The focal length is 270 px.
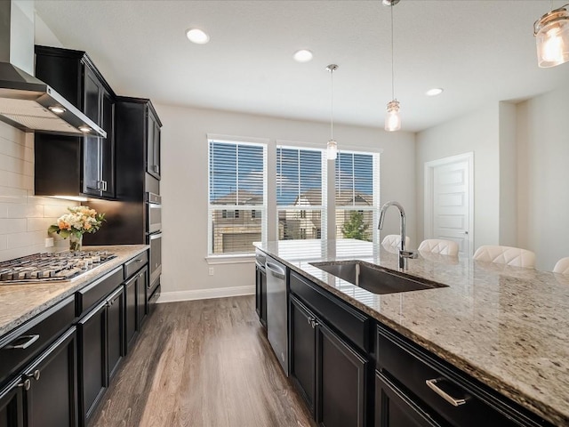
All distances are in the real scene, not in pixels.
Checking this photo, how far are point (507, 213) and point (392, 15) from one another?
3.20 metres

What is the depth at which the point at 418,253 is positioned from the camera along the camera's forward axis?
7.32ft

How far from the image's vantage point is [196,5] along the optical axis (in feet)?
6.68

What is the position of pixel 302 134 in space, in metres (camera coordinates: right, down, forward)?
(0.31, -1.33, 4.61)

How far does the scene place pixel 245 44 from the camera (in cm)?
249

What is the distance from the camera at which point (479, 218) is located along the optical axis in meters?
4.07

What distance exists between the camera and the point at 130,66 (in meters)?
2.87

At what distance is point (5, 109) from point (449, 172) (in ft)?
17.7

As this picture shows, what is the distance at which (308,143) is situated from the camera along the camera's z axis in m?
4.61

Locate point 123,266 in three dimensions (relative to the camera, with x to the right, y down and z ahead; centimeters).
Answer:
(-129, 42, 218)

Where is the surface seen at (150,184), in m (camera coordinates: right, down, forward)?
(-1.58, -0.34, 3.23)

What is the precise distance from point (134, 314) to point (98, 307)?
3.00ft

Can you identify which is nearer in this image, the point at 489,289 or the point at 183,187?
the point at 489,289

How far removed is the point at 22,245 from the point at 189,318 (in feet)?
5.87

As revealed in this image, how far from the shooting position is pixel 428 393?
0.77 m

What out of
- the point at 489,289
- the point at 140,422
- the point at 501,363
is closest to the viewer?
the point at 501,363

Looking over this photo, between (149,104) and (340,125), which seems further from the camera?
(340,125)

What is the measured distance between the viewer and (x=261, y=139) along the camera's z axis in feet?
14.2

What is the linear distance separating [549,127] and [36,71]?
18.0 ft

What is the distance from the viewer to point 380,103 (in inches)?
152

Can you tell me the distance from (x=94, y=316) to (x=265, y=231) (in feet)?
9.62

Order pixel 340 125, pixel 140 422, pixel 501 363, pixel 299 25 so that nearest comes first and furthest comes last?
pixel 501 363, pixel 140 422, pixel 299 25, pixel 340 125

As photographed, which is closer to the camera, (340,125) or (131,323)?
(131,323)
